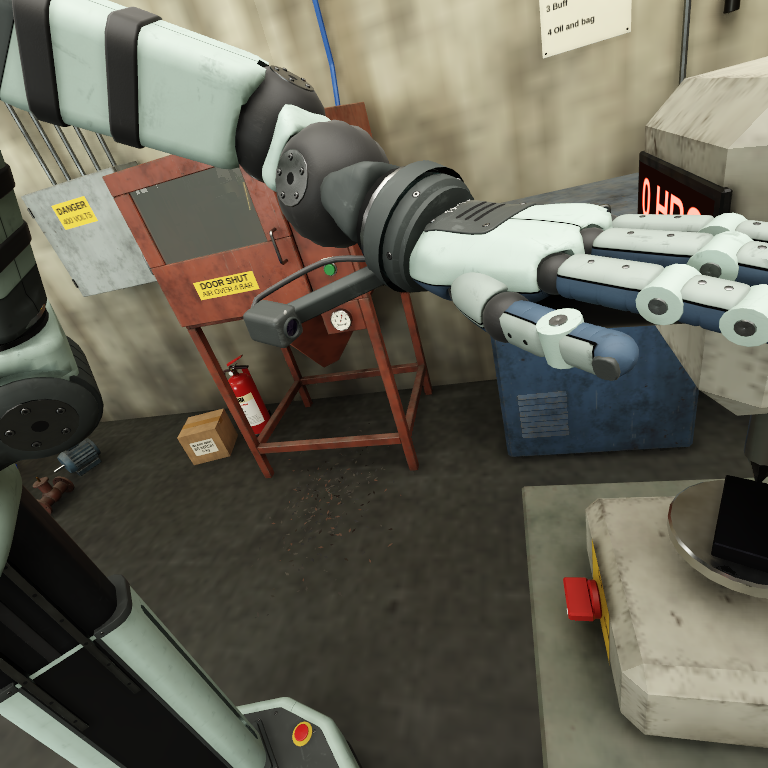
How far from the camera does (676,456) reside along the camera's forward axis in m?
1.744

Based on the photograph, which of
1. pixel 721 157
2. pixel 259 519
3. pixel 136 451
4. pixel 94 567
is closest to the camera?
pixel 721 157

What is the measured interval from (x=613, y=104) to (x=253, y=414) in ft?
7.198

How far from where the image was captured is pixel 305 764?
985 mm

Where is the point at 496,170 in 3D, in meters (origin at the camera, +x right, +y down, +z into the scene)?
(0.486, -0.922, 1.942)

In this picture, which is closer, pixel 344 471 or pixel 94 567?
pixel 94 567

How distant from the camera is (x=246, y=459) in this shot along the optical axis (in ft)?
8.100

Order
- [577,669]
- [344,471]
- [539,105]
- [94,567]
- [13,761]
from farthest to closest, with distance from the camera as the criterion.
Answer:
[344,471] > [539,105] > [13,761] > [94,567] > [577,669]

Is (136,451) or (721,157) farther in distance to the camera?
(136,451)

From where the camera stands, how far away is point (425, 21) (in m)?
1.712

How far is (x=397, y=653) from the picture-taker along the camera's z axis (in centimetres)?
138.2

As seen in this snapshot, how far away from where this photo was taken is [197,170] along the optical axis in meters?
1.466

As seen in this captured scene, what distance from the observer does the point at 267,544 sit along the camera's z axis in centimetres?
189.9

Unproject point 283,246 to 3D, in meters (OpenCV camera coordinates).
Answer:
(-0.347, -0.475, 1.553)

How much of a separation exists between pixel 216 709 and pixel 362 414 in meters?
1.758

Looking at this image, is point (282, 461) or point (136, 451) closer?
point (282, 461)

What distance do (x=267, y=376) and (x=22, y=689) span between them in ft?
7.350

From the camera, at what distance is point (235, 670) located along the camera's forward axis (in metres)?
1.467

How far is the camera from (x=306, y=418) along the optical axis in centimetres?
267.0

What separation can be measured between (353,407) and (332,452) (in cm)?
39.3

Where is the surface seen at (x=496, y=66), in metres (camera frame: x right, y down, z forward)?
(0.437, -1.233, 1.745)

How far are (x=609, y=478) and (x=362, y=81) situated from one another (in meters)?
1.883

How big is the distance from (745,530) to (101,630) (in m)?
0.817
